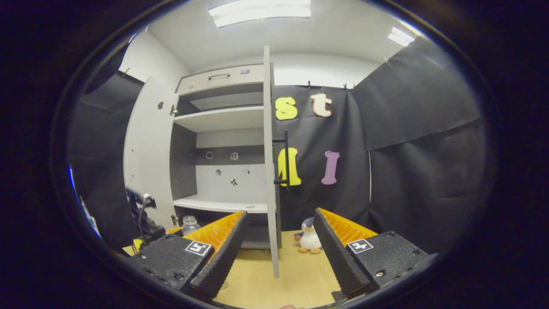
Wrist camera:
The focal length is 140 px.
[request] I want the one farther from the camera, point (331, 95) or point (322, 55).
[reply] point (322, 55)
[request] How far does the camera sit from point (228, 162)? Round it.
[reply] around 79 centimeters
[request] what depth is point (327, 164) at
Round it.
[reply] around 102 centimeters
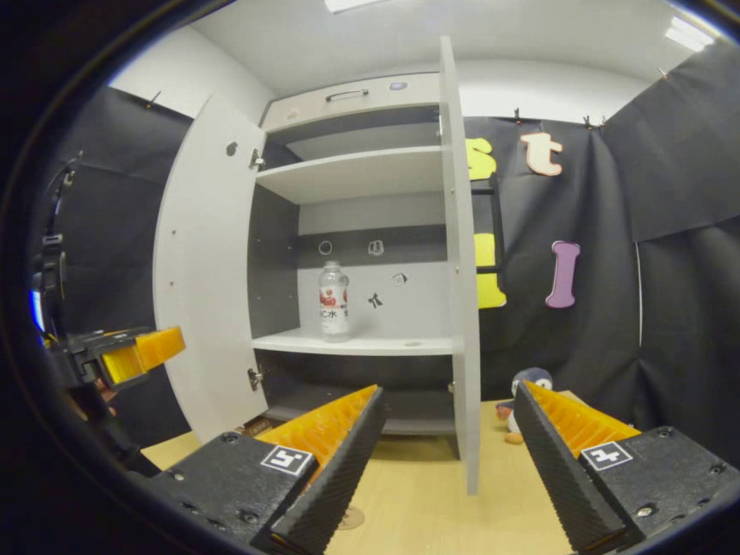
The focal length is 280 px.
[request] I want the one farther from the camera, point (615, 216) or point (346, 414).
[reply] point (615, 216)
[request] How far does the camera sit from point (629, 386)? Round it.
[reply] around 72 centimeters
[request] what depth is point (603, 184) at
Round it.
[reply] around 78 centimeters
